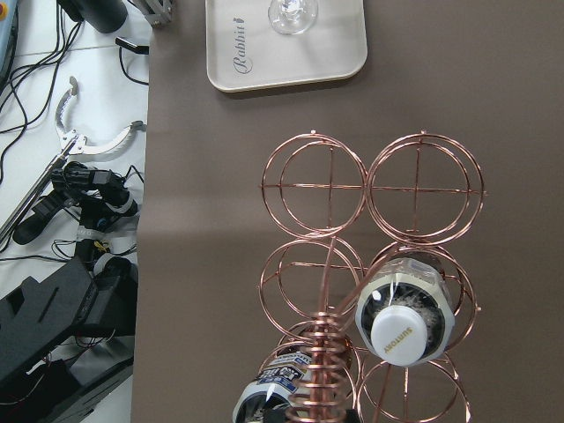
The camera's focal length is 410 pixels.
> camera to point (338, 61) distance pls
Roughly 55.2 cm from the viewpoint.
